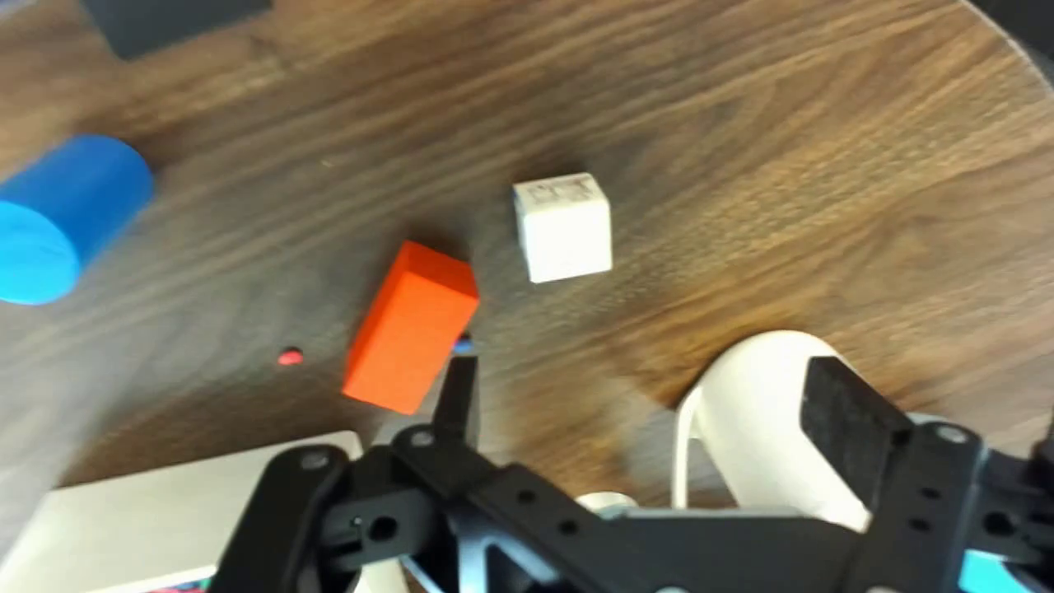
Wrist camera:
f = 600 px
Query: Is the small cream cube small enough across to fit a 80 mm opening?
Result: Yes.
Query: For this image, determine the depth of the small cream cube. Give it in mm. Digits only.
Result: 221
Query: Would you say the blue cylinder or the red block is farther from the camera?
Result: red block
